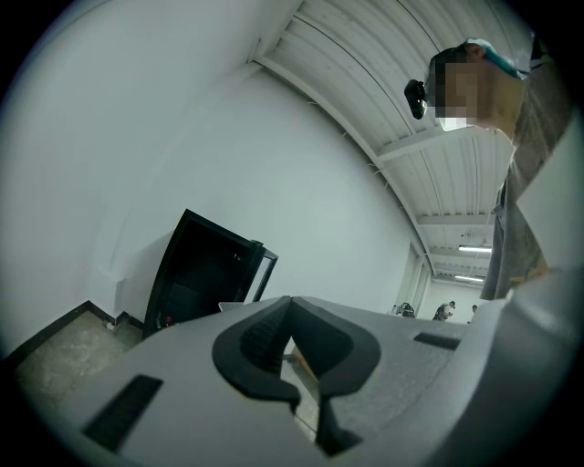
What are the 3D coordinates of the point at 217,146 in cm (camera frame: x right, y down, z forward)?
(-55.4, -65.1, 85.5)

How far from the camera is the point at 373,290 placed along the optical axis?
5.825 feet

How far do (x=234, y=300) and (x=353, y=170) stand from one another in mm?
1795

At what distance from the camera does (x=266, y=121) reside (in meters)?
1.033

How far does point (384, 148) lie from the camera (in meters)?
1.492

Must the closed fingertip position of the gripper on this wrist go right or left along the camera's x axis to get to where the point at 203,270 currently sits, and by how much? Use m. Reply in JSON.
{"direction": "left", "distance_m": 0.557}

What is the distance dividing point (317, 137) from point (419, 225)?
2775 millimetres

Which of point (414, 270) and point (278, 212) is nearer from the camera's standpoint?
point (278, 212)

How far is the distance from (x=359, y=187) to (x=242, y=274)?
1.646 meters

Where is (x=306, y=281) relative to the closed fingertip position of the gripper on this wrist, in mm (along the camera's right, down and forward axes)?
(122, 388, 1107)

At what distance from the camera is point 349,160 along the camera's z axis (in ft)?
4.975

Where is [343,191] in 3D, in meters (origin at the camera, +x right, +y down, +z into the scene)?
(0.575, -0.462, 1.447)

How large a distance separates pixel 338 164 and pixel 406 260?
2.548 meters

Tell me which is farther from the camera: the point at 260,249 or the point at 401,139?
the point at 401,139

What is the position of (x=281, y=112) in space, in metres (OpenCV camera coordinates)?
(-0.103, -1.195, 1.101)

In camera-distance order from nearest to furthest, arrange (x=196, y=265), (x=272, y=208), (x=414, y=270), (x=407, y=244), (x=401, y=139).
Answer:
(x=196, y=265) → (x=272, y=208) → (x=401, y=139) → (x=407, y=244) → (x=414, y=270)

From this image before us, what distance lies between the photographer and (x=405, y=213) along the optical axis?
7.694ft

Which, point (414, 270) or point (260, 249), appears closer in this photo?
point (260, 249)

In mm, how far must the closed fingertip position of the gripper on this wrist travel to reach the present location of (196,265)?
880

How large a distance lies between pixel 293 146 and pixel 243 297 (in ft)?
4.171

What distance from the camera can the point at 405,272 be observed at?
2.510 meters

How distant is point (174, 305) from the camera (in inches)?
25.90

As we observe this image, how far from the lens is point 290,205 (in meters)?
1.140

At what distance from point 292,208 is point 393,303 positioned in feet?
9.155

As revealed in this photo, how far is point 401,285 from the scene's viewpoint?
8.045ft

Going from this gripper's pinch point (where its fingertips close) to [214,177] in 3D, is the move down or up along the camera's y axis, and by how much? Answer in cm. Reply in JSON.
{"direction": "up", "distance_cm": 44.9}

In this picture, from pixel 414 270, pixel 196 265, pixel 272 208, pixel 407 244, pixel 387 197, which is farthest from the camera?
pixel 414 270
